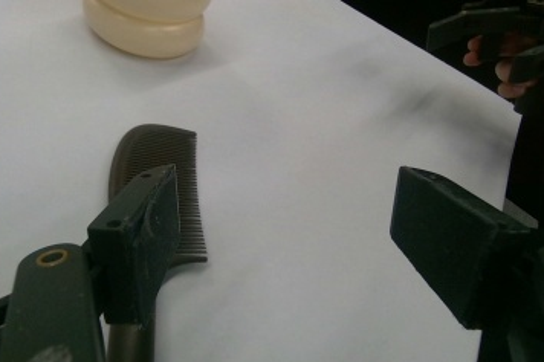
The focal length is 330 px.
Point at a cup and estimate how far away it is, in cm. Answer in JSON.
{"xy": [145, 23], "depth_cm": 25.9}
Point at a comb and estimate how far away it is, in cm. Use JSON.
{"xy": [148, 148], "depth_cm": 21.5}
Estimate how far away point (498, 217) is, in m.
0.071
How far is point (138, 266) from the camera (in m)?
0.071
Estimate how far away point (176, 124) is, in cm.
24.4
